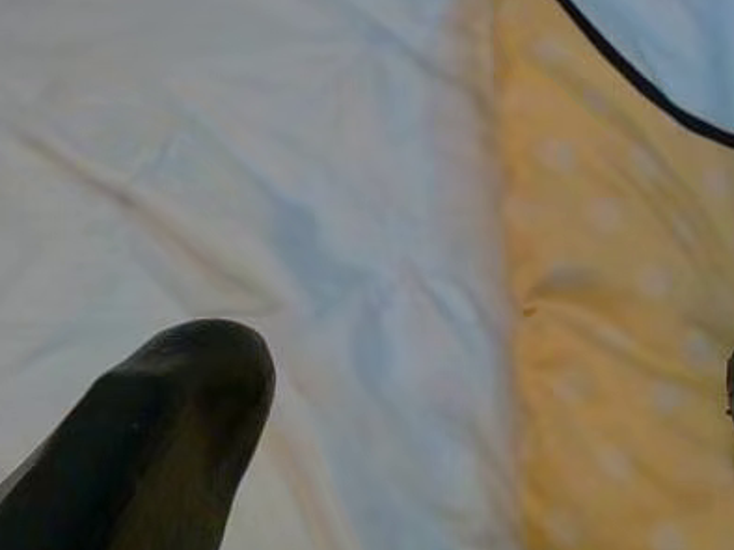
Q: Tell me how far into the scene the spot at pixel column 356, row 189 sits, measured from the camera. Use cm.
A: I'd say 31.4 cm.
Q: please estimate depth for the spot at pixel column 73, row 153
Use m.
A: The spot at pixel column 73, row 153 sits about 0.363 m away.
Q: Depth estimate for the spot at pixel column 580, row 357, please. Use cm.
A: It's 22.9 cm away.
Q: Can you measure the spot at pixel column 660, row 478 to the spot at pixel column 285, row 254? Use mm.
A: I'd say 164 mm.
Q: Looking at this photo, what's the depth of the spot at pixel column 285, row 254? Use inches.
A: 12.0 in.
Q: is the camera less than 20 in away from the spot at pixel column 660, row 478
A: yep
